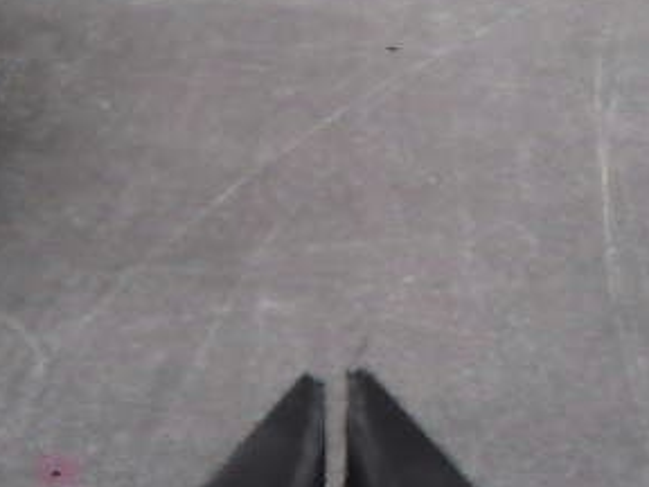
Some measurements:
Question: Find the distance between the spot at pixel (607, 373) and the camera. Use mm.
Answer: 302 mm

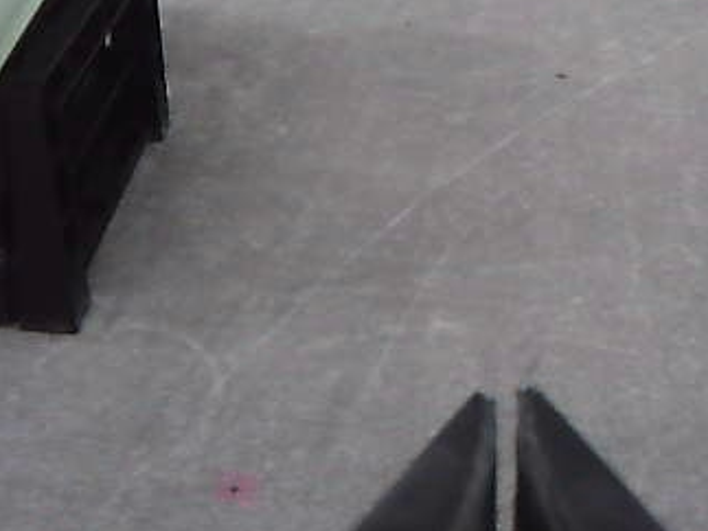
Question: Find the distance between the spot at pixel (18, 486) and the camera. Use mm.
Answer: 263 mm

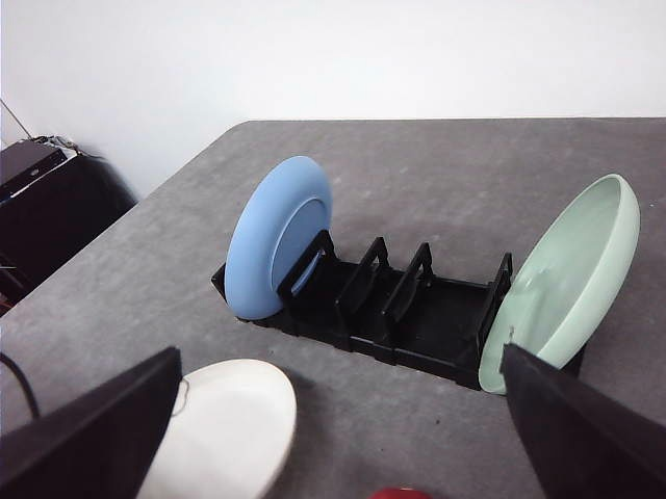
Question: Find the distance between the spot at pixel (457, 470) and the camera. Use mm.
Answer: 398 mm

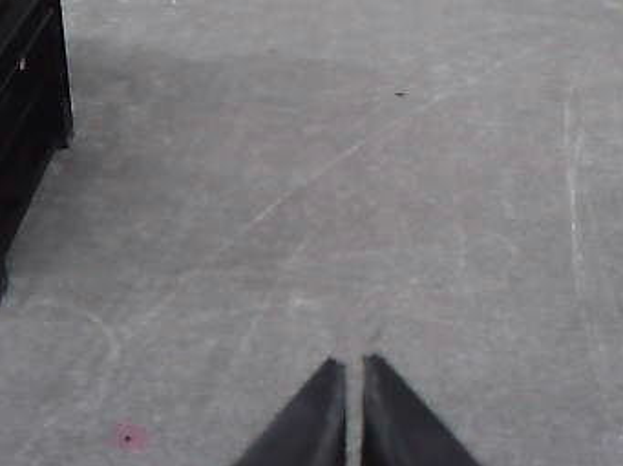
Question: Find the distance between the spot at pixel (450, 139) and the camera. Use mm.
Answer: 415 mm

